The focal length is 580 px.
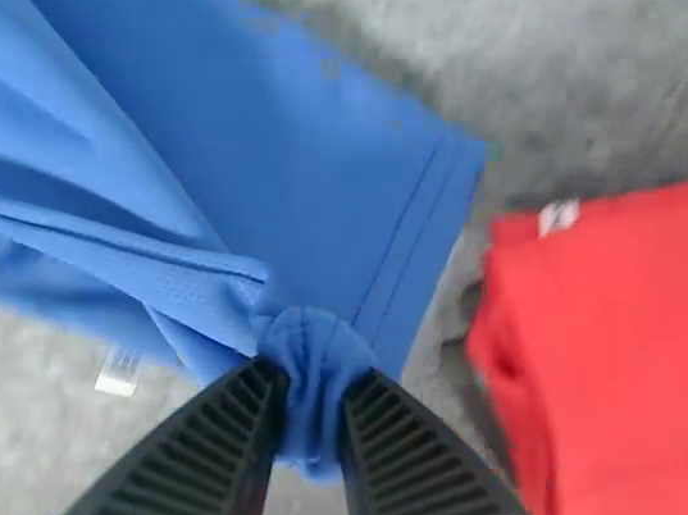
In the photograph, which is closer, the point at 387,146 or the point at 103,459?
the point at 387,146

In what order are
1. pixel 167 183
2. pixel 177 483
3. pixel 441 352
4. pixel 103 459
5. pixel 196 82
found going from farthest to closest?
pixel 103 459
pixel 441 352
pixel 196 82
pixel 167 183
pixel 177 483

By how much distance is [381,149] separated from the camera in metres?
0.187

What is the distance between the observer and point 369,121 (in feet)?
0.615

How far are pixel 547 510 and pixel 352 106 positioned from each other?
0.139 m

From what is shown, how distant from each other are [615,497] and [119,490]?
0.148 metres

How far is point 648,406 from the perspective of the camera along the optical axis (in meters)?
0.169

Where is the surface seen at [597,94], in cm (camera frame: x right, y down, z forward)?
(8.6, -5.6, 19.7)

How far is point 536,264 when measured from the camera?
0.166 m

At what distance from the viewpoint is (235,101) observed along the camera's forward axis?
0.604ft

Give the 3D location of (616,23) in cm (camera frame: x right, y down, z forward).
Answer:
(8.9, -7.7, 19.0)

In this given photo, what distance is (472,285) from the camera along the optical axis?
22.1 cm

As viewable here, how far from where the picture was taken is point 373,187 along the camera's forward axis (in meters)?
0.186

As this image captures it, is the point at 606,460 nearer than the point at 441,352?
Yes

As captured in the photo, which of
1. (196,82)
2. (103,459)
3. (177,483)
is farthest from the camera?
(103,459)

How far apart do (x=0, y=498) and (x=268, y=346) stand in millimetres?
210

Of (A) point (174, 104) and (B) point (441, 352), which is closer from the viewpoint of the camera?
(A) point (174, 104)

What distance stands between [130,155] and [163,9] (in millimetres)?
55

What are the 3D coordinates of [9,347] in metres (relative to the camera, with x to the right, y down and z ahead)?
(-0.133, 0.036, 0.232)

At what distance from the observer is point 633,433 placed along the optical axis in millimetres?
169

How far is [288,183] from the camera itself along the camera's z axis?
0.186m

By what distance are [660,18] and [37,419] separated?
279 mm

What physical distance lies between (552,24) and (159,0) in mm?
126
